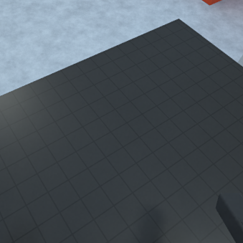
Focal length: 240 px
Question: How far away does the point at <96, 18> sit from the point where this was shot (inches)? Digits only.
Answer: 55.1

Question: I'm trying to figure out if the point at <32, 139> or the point at <4, 191> is closer to the camera. Which?
Answer: point at <4, 191>

Question: Now determine: the point at <213, 82> or the point at <41, 59>, which is farther from the camera?
Answer: point at <41, 59>

Question: Out of the point at <134, 132> and the point at <94, 212>, which is closer in?
Answer: point at <94, 212>

